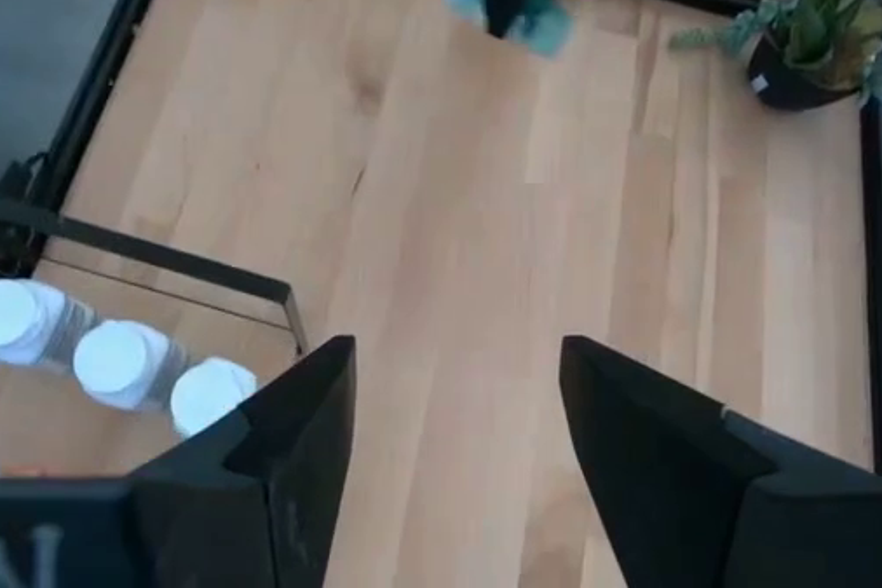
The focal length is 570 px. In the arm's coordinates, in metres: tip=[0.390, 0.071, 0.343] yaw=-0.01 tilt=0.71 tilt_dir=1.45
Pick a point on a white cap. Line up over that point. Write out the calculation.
White cap: pixel (2, 309)
Spot straight below the gripper: (367, 451)
Offset right in the picture ≈ -0.213 m
Offset up in the picture ≈ 0.069 m
Picture right, in the arm's axes = (cos(yaw), sin(yaw)) = (cos(-0.01), sin(-0.01)) = (1.000, -0.010)
Picture up, in the arm's axes = (-sin(yaw), cos(yaw)) = (0.010, 1.000)
Move = offset right * picture right + offset up * picture up = -0.213 * (1.000, -0.010) + 0.069 * (0.010, 1.000) = (-0.212, 0.071) m
New position = tip + move = (0.390, 0.071) + (-0.212, 0.071) = (0.178, 0.142) m
Length of the move = sqrt((-0.212)^2 + 0.071^2) = 0.224 m
Lined up to begin with (within 0.02 m)? 0.224 >= 0.02, so no
